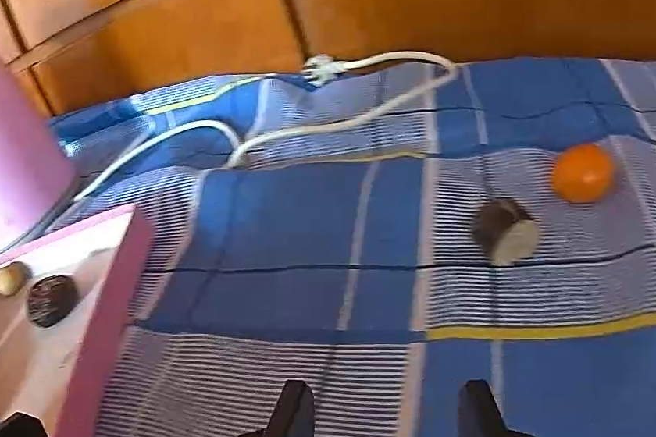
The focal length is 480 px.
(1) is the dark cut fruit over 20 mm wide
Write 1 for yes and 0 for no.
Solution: 1
